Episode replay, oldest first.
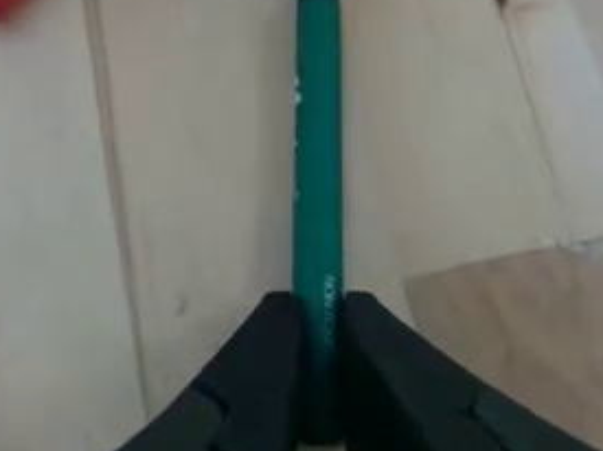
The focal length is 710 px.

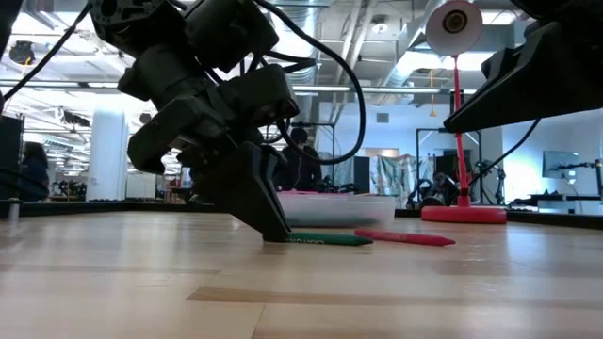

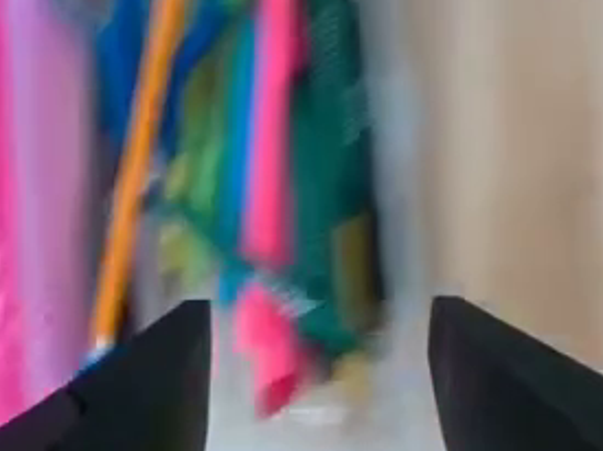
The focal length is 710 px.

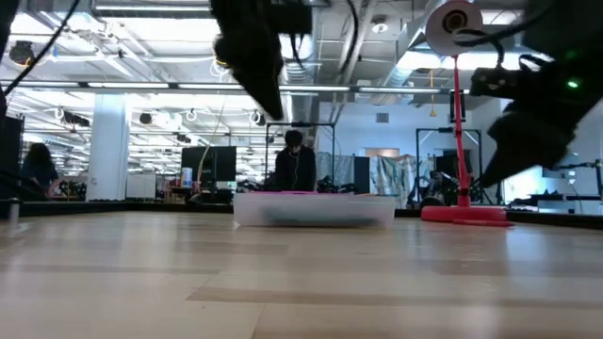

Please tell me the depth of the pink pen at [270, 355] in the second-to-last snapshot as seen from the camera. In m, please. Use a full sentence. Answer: The camera sees the pink pen at [270, 355] in the second-to-last snapshot at a depth of 0.232 m.
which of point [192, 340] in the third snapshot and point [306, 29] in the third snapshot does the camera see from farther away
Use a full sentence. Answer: Between point [192, 340] in the third snapshot and point [306, 29] in the third snapshot, the more distant from the lens is point [306, 29] in the third snapshot.
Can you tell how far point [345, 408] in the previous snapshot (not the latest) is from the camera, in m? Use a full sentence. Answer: Point [345, 408] in the previous snapshot (not the latest) has a depth from the camera of 0.241 m.
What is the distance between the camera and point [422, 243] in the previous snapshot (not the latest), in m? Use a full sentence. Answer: Seen from the camera, point [422, 243] in the previous snapshot (not the latest) lies at a depth of 0.236 m.
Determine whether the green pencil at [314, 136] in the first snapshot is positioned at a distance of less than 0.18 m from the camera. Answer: Yes
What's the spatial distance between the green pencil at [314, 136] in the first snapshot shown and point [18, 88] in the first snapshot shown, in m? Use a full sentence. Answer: The segment joining the green pencil at [314, 136] in the first snapshot shown and point [18, 88] in the first snapshot shown has a length of 0.037 m.
